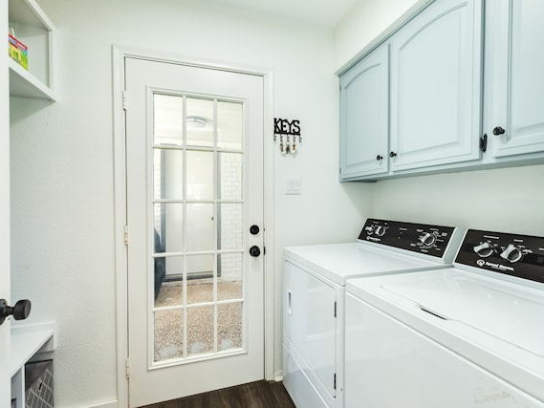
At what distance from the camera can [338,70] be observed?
198cm

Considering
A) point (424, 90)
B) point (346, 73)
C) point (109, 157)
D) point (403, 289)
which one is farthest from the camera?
point (346, 73)

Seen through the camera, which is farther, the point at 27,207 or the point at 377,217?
the point at 377,217

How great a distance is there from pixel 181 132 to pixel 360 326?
151 cm

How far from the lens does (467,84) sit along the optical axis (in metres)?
1.10

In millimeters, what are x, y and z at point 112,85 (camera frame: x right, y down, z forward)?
(-940, -699, 1634)

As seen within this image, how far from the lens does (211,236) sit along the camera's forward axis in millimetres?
1842

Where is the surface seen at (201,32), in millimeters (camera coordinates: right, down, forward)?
(-459, -1115, 1792)

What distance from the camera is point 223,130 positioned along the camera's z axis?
1.86 m

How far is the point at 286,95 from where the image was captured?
196 centimetres

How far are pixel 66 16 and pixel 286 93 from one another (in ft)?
4.43

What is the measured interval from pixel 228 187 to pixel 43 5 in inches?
56.3

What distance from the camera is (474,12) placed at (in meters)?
1.07

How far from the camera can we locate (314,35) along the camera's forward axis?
201cm

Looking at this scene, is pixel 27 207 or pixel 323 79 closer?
pixel 27 207

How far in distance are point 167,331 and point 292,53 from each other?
2081mm

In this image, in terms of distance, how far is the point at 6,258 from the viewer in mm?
891

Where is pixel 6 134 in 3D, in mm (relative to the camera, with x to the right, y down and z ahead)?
(-845, -222, 890)

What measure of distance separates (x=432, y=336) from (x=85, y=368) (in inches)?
72.9

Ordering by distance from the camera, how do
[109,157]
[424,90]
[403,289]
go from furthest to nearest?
[109,157], [424,90], [403,289]

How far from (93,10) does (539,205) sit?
2499mm

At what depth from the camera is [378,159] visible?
163 centimetres

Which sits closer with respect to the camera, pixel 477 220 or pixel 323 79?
pixel 477 220
